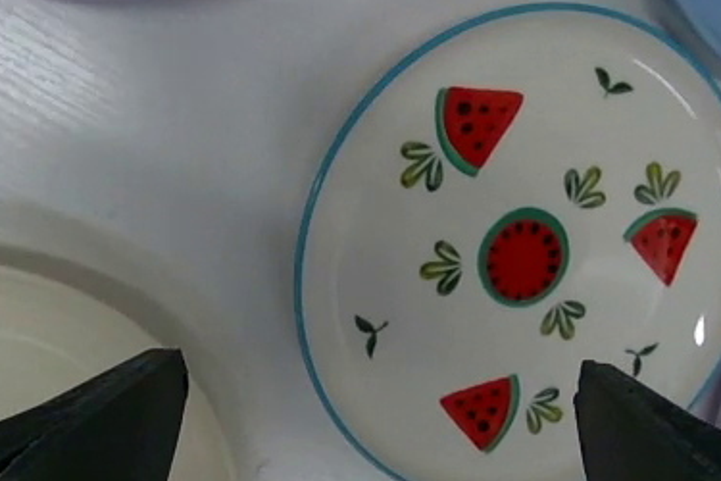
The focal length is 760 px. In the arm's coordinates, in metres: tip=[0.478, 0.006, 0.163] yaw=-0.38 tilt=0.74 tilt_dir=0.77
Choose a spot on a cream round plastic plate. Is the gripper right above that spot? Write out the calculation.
Cream round plastic plate: at (531, 204)
Spot straight below the gripper: (258, 252)
Gap right in the picture ≈ 0.112 m
Gap up in the picture ≈ 0.014 m
Picture right, in the arm's axes = (cos(yaw), sin(yaw)) = (cos(-0.38), sin(-0.38)) = (0.929, -0.371)
Picture up, in the arm's axes = (-sin(yaw), cos(yaw)) = (0.371, 0.929)
Move = gap right × picture right + gap up × picture up = 0.112 × (0.929, -0.371) + 0.014 × (0.371, 0.929) = (0.109, -0.029) m
New position = tip + move = (0.478, 0.006) + (0.109, -0.029) = (0.587, -0.023) m
Length of the move = √(0.109² + (-0.029)²) = 0.113 m
Lined up (within 0.02 m)? 0.113 ≥ 0.02, so no
